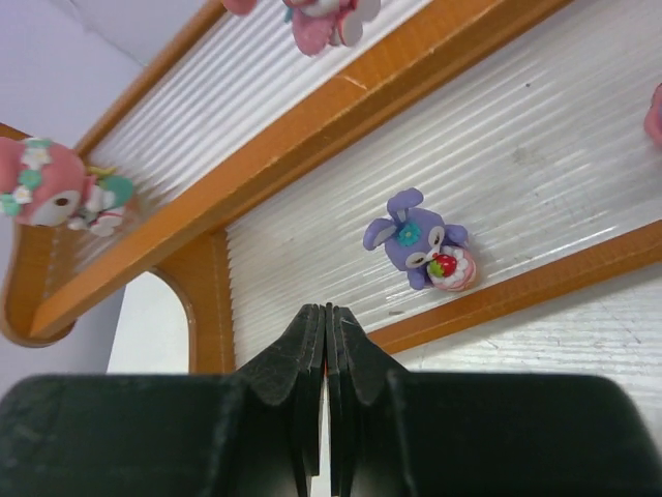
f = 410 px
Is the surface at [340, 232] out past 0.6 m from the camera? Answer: No
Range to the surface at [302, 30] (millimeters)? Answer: 141 mm
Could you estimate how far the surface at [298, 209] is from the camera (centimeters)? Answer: 36.2 cm
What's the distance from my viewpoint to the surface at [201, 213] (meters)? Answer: 0.159 m
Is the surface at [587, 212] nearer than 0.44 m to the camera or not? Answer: Yes
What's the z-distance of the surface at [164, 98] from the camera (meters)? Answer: 0.234 m
